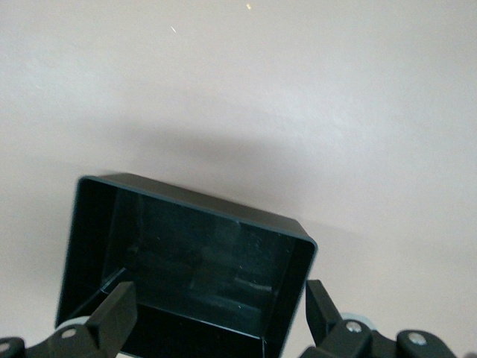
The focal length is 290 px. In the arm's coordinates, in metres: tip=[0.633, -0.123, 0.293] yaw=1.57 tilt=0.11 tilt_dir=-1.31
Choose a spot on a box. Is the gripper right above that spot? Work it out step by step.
Box: at (218, 268)
Going straight down, the gripper lands at: (252, 190)
Gap right in the image ≈ -0.058 m
Gap up in the image ≈ -0.130 m
Image right, in the arm's axes = (cos(yaw), sin(yaw)) = (cos(1.57), sin(1.57)) = (0.001, 1.000)
Image up, in the arm's axes = (-sin(yaw), cos(yaw)) = (-1.000, 0.001)
Move = gap right × image right + gap up × image up = -0.058 × (0.001, 1.000) + (-0.130) × (-1.000, 0.001) = (0.130, -0.058) m
Goal = tip + move = (0.633, -0.123) + (0.130, -0.058) = (0.763, -0.181) m
Distance to move = √(0.130² + (-0.058)²) = 0.142 m
Lined up (within 0.02 m)? 0.142 ≥ 0.02, so no
